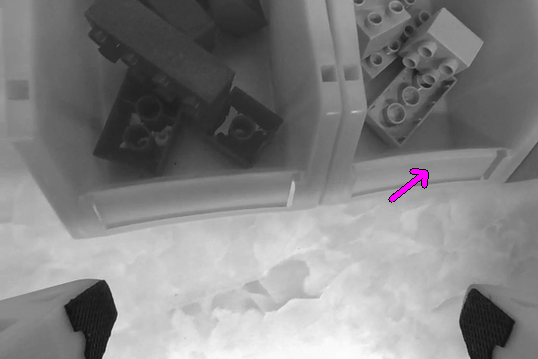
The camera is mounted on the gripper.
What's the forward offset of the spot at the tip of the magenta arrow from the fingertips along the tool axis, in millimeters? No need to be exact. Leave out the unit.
106
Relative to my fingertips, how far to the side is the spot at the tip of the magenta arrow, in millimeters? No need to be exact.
76 to the right
